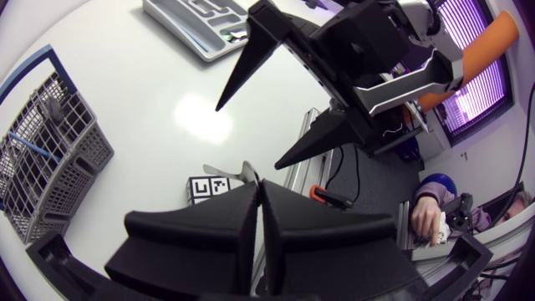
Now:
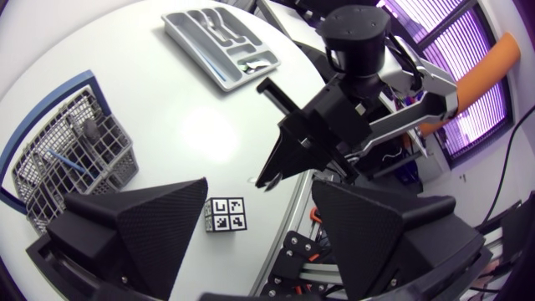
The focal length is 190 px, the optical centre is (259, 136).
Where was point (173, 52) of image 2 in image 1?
[152, 28]
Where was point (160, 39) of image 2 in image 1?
[138, 19]
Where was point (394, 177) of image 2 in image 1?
[395, 154]
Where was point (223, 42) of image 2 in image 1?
[205, 14]
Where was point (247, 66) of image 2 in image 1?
[231, 36]
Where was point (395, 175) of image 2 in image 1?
[396, 151]
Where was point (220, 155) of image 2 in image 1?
[202, 130]
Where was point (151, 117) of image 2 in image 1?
[127, 95]
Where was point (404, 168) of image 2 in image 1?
[404, 144]
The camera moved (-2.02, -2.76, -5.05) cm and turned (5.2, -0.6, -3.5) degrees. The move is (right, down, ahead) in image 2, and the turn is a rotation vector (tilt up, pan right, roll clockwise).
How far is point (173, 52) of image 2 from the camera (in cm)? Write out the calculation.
Same point in image 1: (152, 28)
Lens distortion: too large to triangulate
Depth by eye ≈ 47.8 cm
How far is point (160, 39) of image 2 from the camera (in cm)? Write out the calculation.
Same point in image 1: (138, 19)
Lens distortion: too large to triangulate
Depth by eye ≈ 47.8 cm
